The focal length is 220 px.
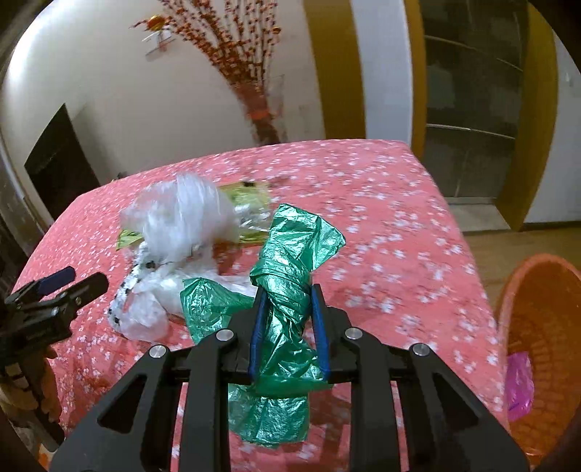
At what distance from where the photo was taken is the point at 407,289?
16.1 cm

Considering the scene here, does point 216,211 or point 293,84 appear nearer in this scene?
point 216,211

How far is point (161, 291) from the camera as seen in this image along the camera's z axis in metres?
0.16

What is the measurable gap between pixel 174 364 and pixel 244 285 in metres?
0.12

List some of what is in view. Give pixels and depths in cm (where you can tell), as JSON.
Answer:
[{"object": "red flowered tablecloth", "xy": [381, 203], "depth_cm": 24.3}, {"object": "dark screen", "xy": [58, 163]}, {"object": "pink bag", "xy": [521, 385]}, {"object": "orange basket", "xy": [541, 327]}, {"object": "crumpled green plastic bag", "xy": [291, 261], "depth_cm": 11.8}]

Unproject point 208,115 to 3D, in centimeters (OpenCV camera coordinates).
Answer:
(-33.8, -50.8, 79.4)

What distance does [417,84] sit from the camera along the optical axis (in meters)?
0.58

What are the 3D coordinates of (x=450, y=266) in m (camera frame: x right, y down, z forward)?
(0.147, 0.027, 0.165)

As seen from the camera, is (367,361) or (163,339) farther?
(163,339)

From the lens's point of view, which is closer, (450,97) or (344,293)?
(344,293)

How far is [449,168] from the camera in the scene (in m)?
1.08

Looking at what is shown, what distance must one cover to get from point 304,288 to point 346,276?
0.271ft

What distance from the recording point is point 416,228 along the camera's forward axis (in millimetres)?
205

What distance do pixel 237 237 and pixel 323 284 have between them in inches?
3.96

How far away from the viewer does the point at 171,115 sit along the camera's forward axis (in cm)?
78.9

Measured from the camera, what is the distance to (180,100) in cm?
74.0

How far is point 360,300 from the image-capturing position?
0.539ft

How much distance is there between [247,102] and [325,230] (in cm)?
45.8
